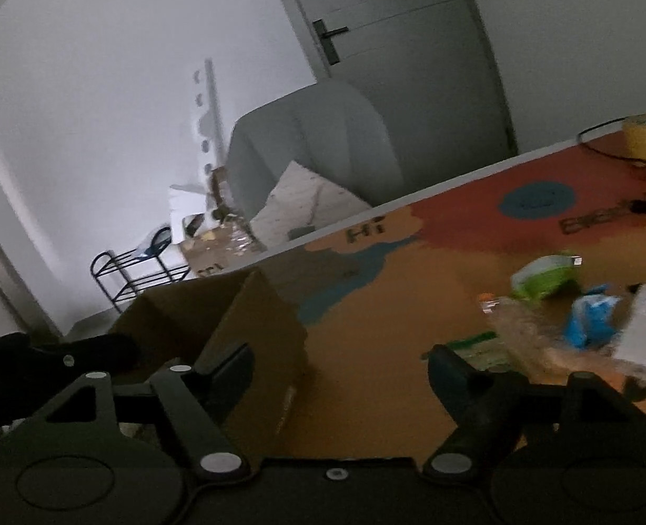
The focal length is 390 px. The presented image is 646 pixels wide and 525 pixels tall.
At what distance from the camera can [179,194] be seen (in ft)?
5.62

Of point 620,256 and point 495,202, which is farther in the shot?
point 495,202

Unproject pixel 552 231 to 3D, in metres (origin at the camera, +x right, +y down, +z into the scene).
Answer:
(0.226, -0.029, 0.341)

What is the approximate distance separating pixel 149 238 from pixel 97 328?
3.366ft

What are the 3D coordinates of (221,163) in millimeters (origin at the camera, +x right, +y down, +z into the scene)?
(-496, -480, 1838)

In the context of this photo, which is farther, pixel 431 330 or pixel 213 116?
pixel 213 116

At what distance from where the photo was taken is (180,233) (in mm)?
1809

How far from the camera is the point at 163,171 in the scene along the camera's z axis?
76.72 inches

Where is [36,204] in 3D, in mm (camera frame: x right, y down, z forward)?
(-1883, -370, 2063)

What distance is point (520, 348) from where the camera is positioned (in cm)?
22.3

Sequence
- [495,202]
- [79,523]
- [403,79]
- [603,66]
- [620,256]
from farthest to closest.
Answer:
[403,79]
[603,66]
[495,202]
[620,256]
[79,523]

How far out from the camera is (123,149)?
1893 millimetres

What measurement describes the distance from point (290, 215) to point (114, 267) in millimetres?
1719

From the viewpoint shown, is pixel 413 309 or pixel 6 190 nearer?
pixel 413 309

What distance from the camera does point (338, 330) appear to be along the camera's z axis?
1.183 feet

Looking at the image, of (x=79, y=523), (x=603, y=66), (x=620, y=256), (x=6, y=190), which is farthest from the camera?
(x=6, y=190)

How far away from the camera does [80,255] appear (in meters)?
2.25

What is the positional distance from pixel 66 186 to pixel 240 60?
1309 millimetres

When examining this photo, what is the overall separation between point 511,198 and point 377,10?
5.135 ft

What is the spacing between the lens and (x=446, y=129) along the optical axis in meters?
1.83

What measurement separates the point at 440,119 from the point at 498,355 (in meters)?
1.81

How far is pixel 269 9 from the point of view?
5.127 ft

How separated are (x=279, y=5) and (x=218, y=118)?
0.63 m
